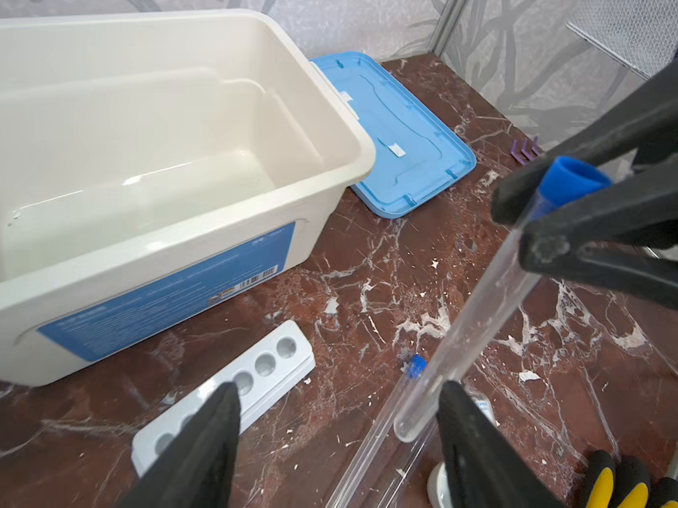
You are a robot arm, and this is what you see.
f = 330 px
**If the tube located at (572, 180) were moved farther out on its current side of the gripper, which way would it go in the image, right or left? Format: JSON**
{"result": "right"}

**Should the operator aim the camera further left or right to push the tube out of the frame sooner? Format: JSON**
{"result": "left"}

